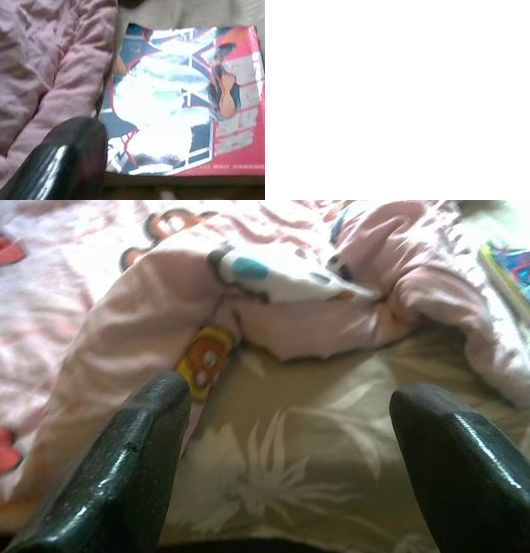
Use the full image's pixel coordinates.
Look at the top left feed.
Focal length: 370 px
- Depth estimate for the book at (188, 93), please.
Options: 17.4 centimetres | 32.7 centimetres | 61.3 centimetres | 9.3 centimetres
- 32.7 centimetres
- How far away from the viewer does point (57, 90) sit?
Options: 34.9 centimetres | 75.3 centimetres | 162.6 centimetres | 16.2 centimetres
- 34.9 centimetres
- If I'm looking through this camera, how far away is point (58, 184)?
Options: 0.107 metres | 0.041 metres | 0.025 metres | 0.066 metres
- 0.066 metres
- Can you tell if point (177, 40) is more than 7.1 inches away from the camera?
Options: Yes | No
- Yes
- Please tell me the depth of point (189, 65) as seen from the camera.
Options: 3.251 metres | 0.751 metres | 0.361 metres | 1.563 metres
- 0.361 metres
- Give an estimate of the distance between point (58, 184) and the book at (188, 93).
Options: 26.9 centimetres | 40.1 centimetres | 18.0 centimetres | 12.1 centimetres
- 26.9 centimetres
